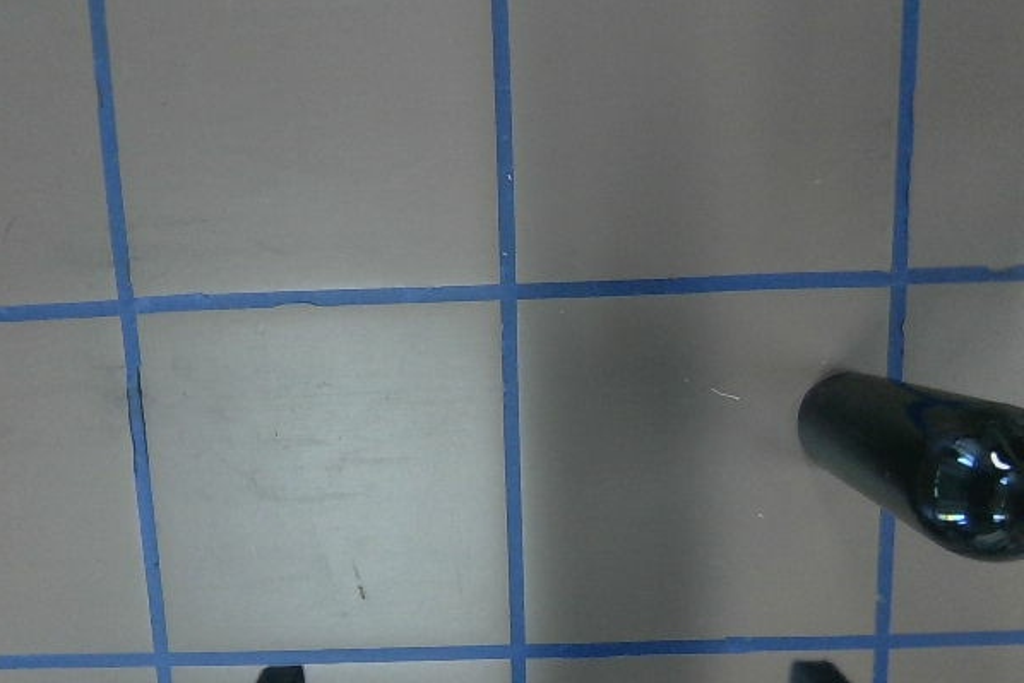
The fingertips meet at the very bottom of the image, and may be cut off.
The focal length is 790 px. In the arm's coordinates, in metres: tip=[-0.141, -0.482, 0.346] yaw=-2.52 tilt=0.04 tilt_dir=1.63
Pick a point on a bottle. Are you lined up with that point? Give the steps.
Bottle: at (934, 454)
Spot straight below the gripper: (512, 411)
Error right in the picture ≈ 0.184 m
Error up in the picture ≈ 0.005 m (as if seen from straight overhead; perspective puts the point's pixel below the landing spot)
Picture right, in the arm's axes = (cos(yaw), sin(yaw)) = (cos(-2.52), sin(-2.52)) = (-0.813, -0.582)
Picture up, in the arm's axes = (-sin(yaw), cos(yaw)) = (0.582, -0.813)
Move = error right × picture right + error up × picture up = 0.184 × (-0.813, -0.582) + 0.005 × (0.582, -0.813) = (-0.147, -0.111) m
Goal = tip + move = (-0.141, -0.482) + (-0.147, -0.111) = (-0.288, -0.593) m
Length of the move = √((-0.147)² + (-0.111)²) = 0.184 m
Lined up (within 0.02 m)? 0.184 ≥ 0.02, so no
